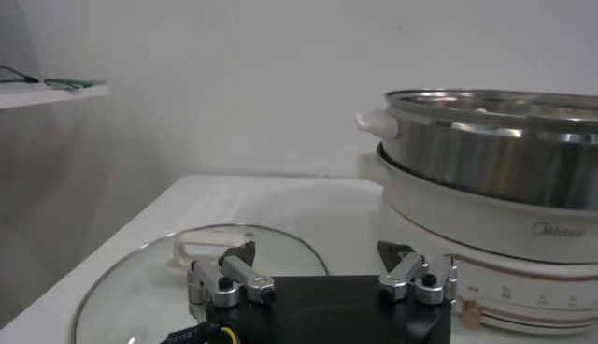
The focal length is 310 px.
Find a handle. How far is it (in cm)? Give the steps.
Location: (377, 123)
Endpoints: (356, 124), (397, 124)
Span in the image = 397 - 356 = 41 px
Real span: about 4.6 cm
Distance from the camera = focal length * real span / span in the image = 310 * 4.6 / 41 = 34.8 cm
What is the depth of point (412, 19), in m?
0.60
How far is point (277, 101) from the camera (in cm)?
67.1
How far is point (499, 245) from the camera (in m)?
0.29
